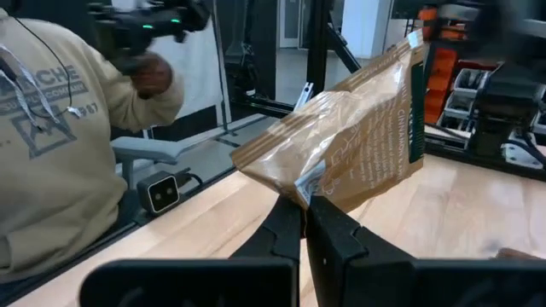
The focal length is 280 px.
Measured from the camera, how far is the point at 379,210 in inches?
15.83

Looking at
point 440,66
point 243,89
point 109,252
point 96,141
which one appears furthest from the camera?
point 440,66

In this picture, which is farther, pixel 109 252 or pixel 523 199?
pixel 523 199

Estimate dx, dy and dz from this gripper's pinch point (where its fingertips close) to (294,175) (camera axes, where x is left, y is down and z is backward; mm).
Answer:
(4, -12, 17)

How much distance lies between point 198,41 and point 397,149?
9.340ft

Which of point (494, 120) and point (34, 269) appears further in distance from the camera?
point (494, 120)

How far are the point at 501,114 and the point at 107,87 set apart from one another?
724 millimetres

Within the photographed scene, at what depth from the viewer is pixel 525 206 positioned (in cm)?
40.8

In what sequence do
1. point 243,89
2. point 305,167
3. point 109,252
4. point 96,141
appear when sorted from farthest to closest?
1. point 243,89
2. point 96,141
3. point 109,252
4. point 305,167

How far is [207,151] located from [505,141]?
2326 mm

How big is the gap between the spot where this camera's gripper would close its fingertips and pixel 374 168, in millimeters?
33

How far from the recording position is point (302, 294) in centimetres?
27.9

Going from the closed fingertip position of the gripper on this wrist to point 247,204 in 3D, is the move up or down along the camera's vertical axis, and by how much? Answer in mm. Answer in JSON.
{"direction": "down", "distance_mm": 57}

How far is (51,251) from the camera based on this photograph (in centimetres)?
41.2

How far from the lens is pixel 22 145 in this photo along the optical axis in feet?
1.280

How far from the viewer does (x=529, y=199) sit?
423 mm

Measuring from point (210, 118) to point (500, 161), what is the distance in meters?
2.737

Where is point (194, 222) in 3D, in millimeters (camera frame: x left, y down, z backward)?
(111, 93, -378)

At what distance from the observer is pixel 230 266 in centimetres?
3.4

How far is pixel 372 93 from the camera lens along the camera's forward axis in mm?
104

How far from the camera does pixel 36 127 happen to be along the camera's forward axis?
405 mm

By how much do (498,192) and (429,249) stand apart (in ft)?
0.705

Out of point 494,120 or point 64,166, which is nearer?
point 64,166

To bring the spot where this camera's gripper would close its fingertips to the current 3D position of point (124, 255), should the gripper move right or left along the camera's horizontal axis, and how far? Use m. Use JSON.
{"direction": "left", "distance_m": 0.190}

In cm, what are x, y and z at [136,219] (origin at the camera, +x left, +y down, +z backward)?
(19.4, 9.1, -38.2)

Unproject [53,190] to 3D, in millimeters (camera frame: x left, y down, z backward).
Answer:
(342, 56, -419)

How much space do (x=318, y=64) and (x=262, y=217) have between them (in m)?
0.412
